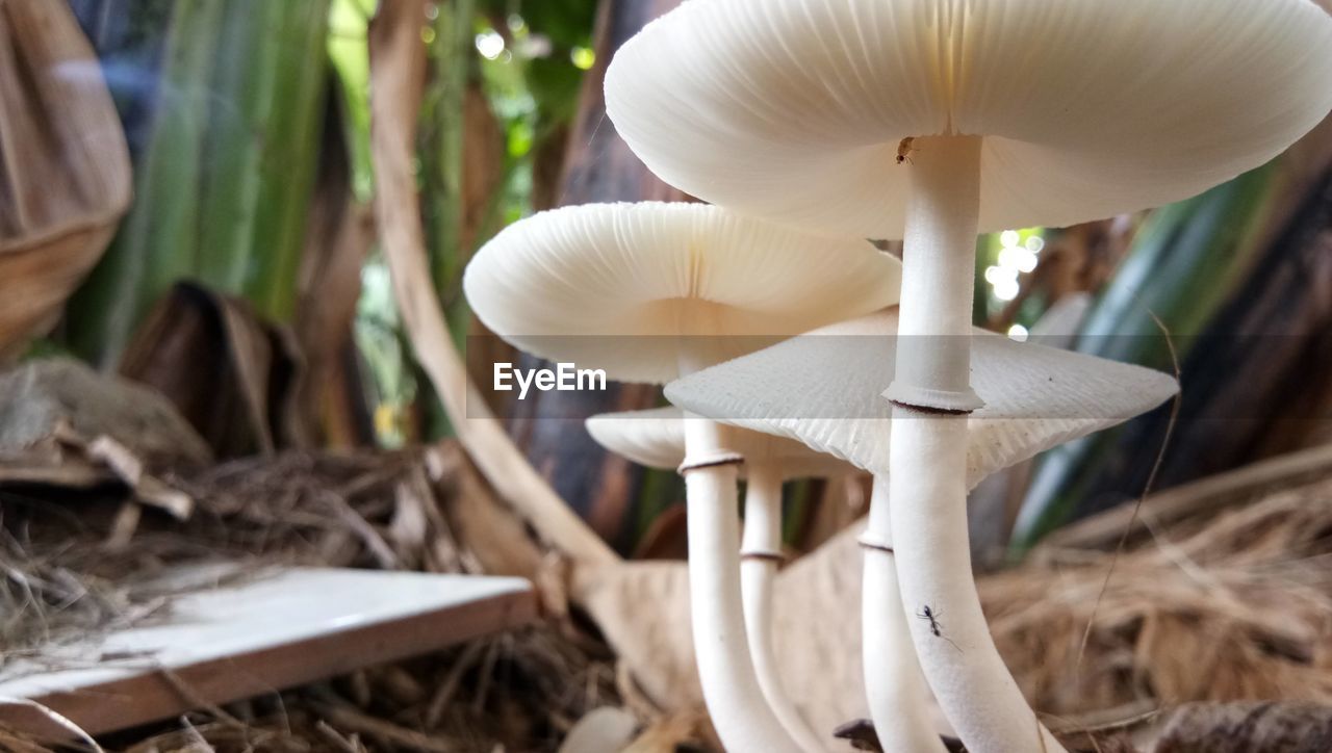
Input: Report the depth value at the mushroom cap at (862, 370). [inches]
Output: Its depth is about 5.6 in.
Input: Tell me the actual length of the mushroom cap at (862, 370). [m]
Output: It comes to about 0.064 m.
